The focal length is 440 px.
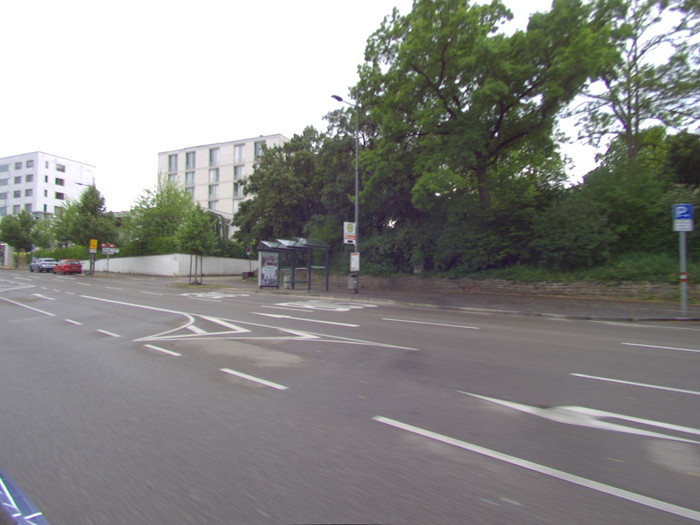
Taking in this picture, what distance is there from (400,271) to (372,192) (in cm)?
508

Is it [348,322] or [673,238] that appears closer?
[348,322]

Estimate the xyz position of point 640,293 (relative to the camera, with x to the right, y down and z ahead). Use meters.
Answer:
(11.32, 1.17, 17.17)

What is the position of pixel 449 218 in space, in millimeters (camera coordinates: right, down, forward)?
(5637, -2419, 24868)

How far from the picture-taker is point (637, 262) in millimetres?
17799

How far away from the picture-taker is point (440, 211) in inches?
1072

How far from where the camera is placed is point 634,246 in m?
19.5

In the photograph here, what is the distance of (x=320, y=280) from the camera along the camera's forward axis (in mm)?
30767

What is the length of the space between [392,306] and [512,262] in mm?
9675

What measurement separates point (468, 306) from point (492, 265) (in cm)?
964

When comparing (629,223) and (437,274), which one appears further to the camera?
(437,274)

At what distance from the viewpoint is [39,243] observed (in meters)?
69.9

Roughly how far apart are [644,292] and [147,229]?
46.6m

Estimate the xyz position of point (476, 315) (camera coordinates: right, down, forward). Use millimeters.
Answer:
(3794, 1555, 13201)

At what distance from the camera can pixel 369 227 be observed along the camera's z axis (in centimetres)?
3375

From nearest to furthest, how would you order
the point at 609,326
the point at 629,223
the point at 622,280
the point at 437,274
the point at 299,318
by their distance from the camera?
the point at 609,326 → the point at 299,318 → the point at 622,280 → the point at 629,223 → the point at 437,274

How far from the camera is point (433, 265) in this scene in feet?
84.3

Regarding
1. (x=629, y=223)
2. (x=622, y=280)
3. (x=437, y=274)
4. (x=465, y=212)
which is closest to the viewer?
(x=622, y=280)

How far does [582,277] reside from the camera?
1885cm

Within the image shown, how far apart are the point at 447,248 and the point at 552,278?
5431 millimetres

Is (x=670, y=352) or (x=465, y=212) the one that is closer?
(x=670, y=352)

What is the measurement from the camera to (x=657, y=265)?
17.0 m

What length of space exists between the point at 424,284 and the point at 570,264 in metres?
7.57
